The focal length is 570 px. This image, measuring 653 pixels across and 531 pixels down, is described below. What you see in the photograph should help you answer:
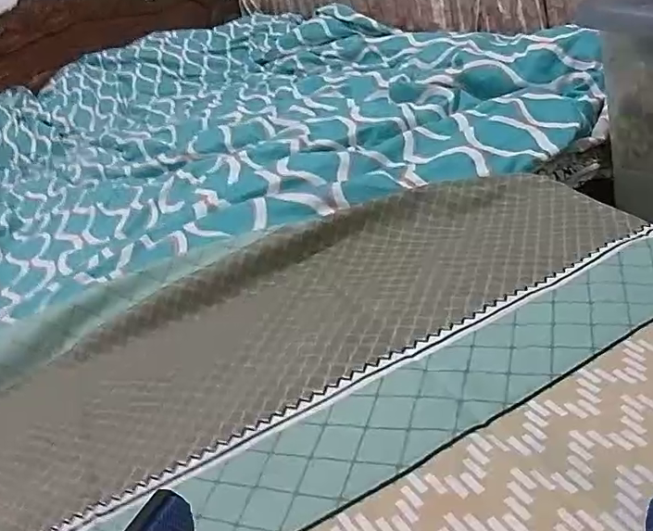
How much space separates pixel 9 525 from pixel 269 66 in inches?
62.55

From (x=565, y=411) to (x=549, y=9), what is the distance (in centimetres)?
131.8

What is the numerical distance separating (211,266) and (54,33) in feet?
6.458

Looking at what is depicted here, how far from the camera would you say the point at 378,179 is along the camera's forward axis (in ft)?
2.092

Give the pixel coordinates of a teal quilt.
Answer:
[254, 137]

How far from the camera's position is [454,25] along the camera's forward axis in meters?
1.587

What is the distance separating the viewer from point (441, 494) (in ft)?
0.864

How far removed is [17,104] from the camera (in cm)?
180.7

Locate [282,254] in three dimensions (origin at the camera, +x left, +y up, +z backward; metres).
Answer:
(0.041, 0.011, -0.531)

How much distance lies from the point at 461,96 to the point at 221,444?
2.465 feet

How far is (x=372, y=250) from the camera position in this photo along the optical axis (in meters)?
0.518

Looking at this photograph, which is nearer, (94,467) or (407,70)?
(94,467)

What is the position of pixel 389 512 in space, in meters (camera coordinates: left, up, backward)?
(-0.029, -0.122, -0.262)

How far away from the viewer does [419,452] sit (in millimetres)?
292

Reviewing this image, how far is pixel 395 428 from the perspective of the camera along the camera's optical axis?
1.028ft

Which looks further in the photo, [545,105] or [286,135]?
[286,135]

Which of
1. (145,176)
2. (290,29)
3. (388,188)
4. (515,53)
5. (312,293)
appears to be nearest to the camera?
(312,293)

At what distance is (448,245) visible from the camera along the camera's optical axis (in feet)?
1.635
